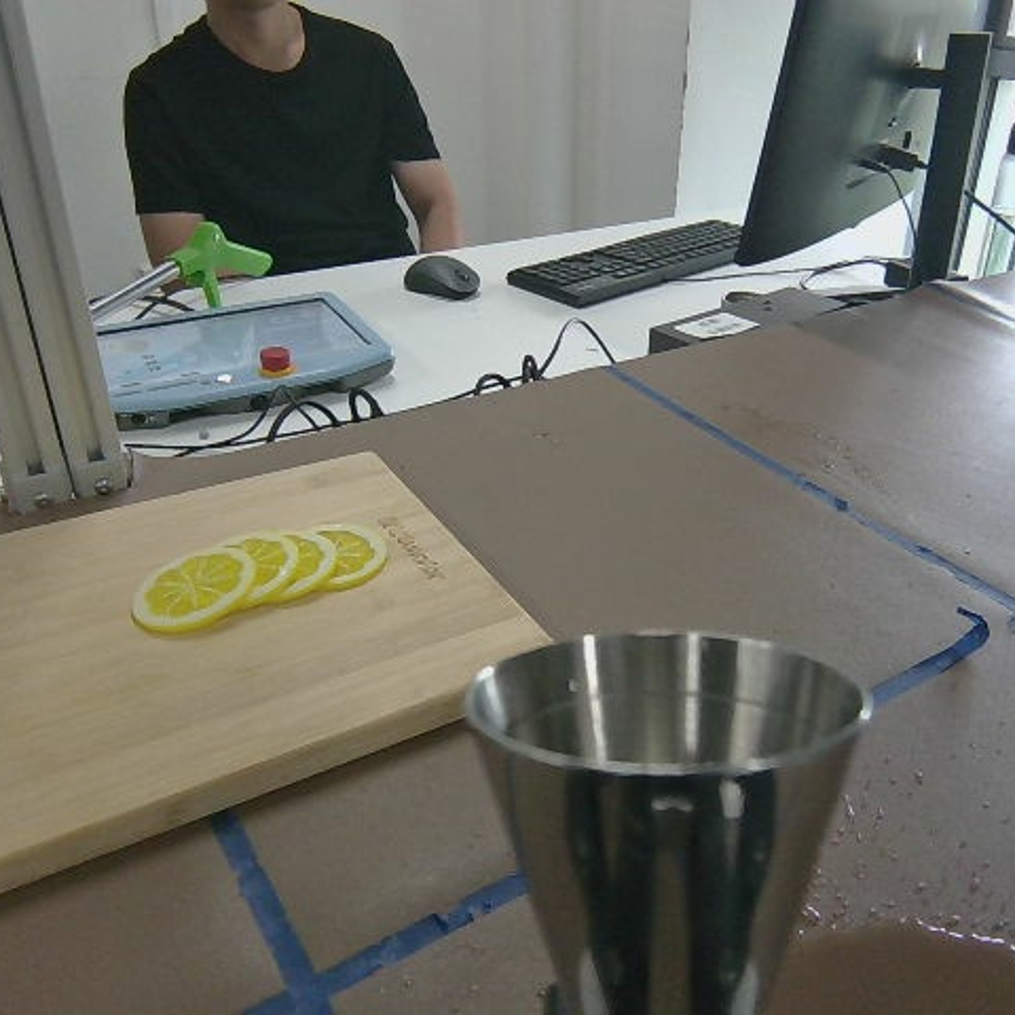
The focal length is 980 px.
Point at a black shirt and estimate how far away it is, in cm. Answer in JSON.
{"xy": [280, 157], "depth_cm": 154.4}
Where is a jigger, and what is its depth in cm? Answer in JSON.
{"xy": [656, 897], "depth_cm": 10.7}
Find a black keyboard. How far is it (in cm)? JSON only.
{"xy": [580, 280], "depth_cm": 128.6}
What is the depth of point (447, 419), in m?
0.707
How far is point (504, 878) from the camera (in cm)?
36.5
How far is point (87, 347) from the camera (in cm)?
54.8
